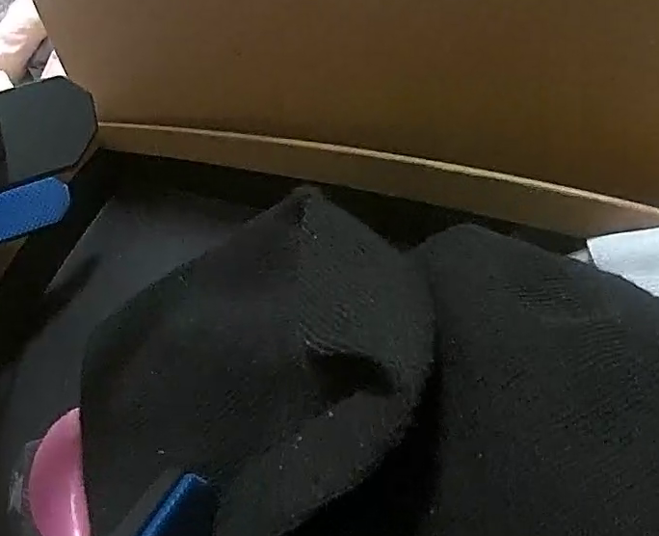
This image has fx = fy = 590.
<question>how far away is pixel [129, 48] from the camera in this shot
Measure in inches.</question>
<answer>About 7.1 in from the camera.</answer>
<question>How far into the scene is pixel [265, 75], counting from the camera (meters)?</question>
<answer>Maybe 0.160 m.</answer>
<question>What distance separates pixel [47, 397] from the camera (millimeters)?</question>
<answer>Its depth is about 176 mm.</answer>
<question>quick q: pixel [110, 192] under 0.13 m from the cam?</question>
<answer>no</answer>
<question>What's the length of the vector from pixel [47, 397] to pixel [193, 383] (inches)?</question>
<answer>Somewhere around 4.0 in.</answer>
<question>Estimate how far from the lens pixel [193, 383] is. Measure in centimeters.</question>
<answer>Its depth is about 10.5 cm.</answer>
